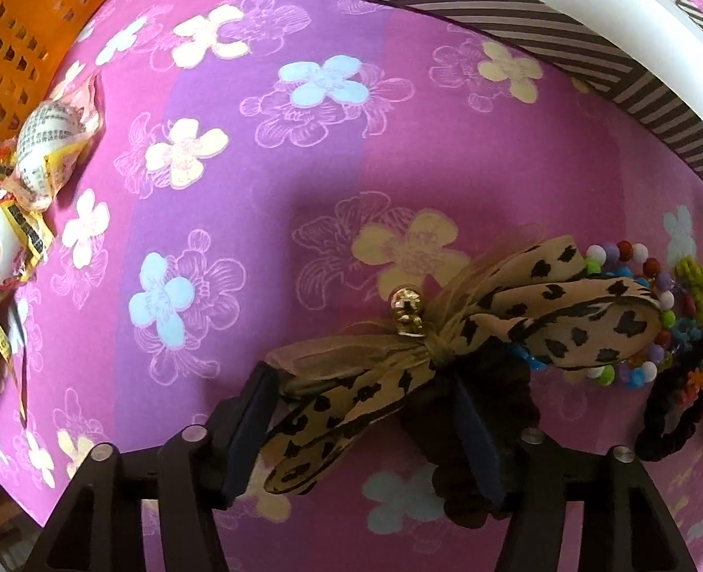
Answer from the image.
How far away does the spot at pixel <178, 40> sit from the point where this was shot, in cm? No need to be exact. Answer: Around 13 cm.
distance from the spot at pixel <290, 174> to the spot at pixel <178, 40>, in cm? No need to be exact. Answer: Around 12 cm.
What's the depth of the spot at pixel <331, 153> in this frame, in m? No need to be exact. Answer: Around 0.13 m.
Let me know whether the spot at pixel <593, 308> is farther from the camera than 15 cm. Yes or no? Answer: No.
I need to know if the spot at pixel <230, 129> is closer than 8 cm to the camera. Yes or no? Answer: No.
